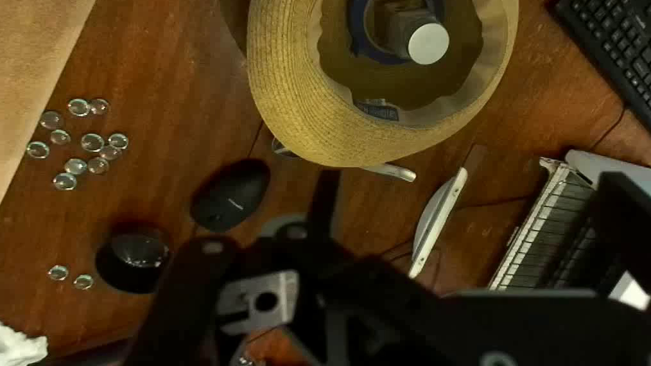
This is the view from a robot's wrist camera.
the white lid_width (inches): 1.6
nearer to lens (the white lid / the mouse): white lid
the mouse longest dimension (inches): 4.2
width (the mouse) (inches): 2.7
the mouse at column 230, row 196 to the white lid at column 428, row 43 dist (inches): 11.4
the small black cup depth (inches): 22.1
